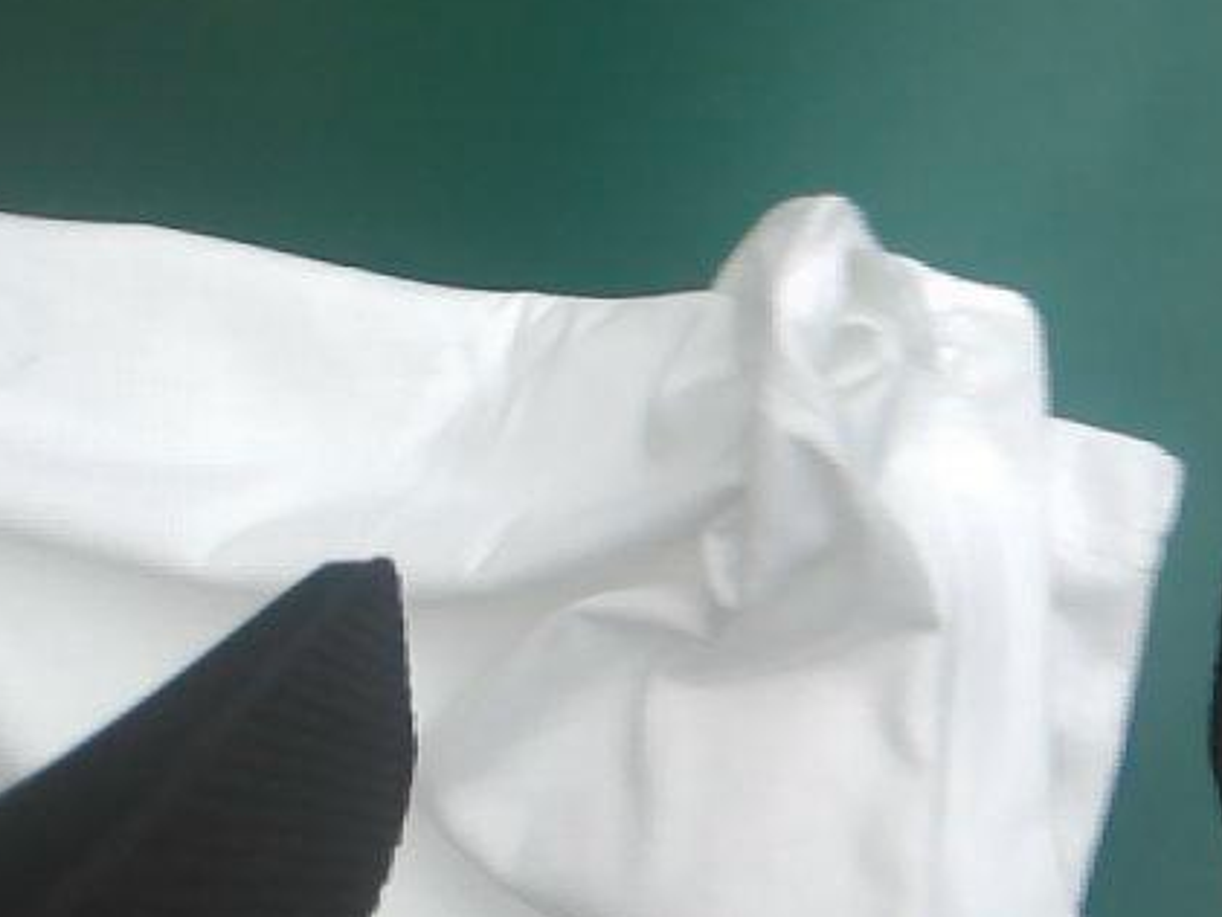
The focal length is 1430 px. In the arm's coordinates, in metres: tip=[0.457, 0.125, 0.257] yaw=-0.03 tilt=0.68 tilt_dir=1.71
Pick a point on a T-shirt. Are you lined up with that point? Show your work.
T-shirt: pixel (849, 410)
Going straight down, the gripper lands at: (894, 700)
Error right in the image ≈ -0.009 m
Error up in the image ≈ 0.054 m
Image right, in the arm's axes = (cos(yaw), sin(yaw)) = (cos(-0.03), sin(-0.03)) = (1.000, -0.030)
Image up, in the arm's axes = (-sin(yaw), cos(yaw)) = (0.030, 1.000)
Move = error right × image right + error up × image up = -0.009 × (1.000, -0.030) + 0.054 × (0.030, 1.000) = (-0.007, 0.054) m
New position = tip + move = (0.457, 0.125) + (-0.007, 0.054) = (0.450, 0.179) m
Distance to move = √((-0.007)² + 0.054²) = 0.054 m
Lined up (within 0.02 m)? 0.054 ≥ 0.02, so no
